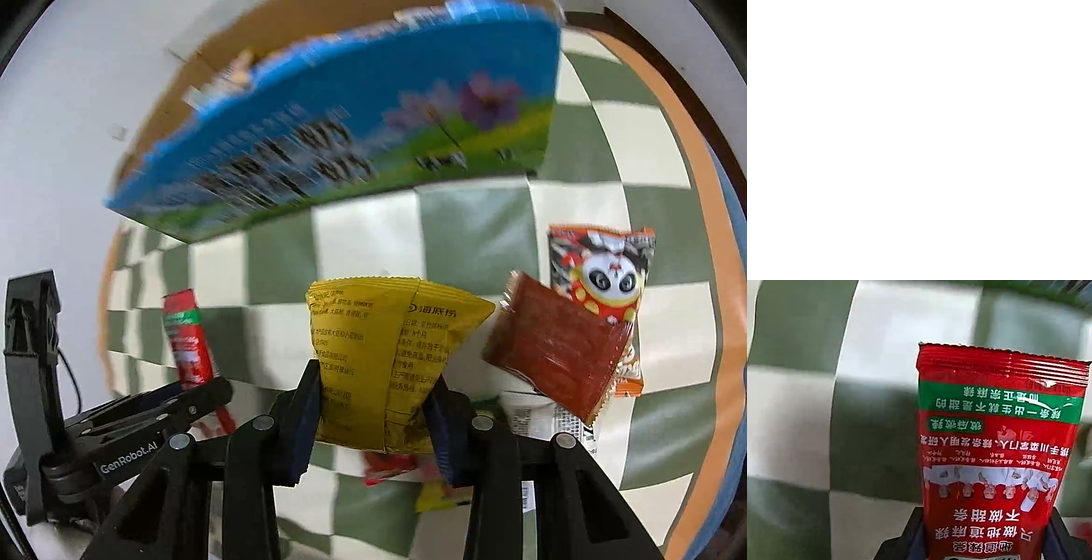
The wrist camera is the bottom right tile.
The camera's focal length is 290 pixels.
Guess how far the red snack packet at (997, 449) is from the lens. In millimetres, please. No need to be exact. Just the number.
91
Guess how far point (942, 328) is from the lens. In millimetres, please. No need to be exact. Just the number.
181
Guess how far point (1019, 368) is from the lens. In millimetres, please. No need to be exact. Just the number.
86
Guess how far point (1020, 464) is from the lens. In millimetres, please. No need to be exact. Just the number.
91
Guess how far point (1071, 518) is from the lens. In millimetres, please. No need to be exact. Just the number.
179
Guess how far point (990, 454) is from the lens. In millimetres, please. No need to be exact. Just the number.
92
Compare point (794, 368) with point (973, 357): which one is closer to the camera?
point (973, 357)
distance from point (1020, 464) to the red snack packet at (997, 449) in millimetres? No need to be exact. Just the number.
10
